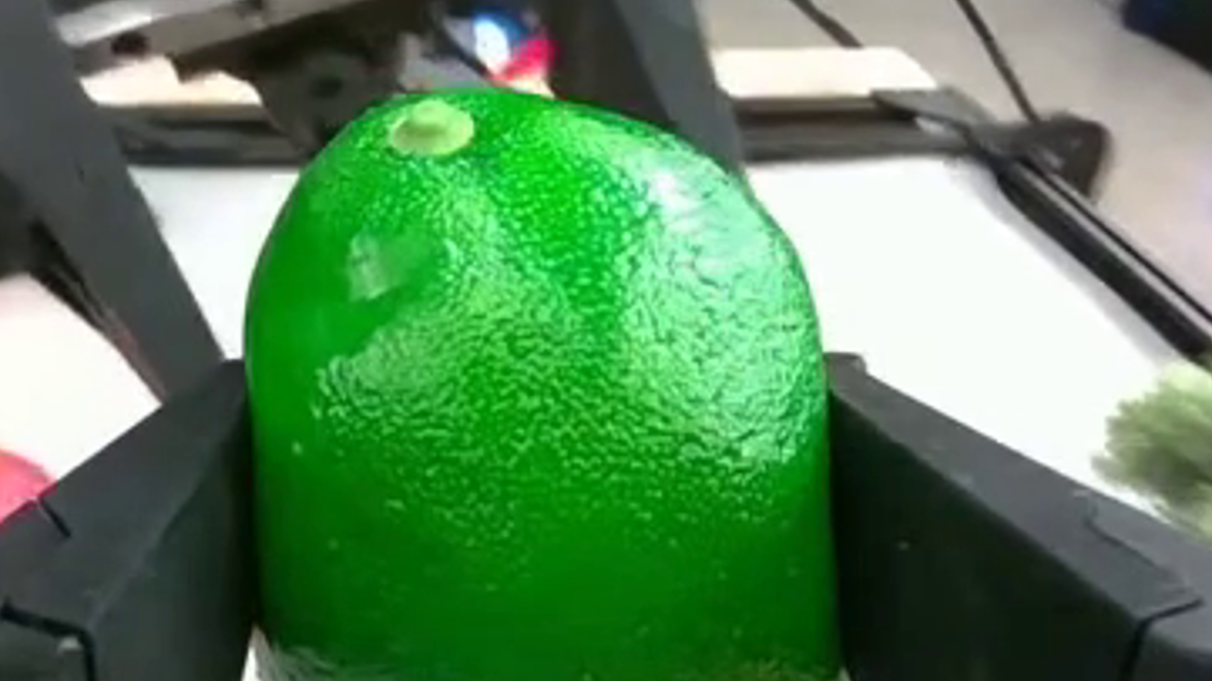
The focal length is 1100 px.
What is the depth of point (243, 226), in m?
0.55
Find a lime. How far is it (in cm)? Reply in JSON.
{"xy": [542, 474], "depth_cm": 8.3}
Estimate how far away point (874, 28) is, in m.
3.12
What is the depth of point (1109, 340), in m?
0.48
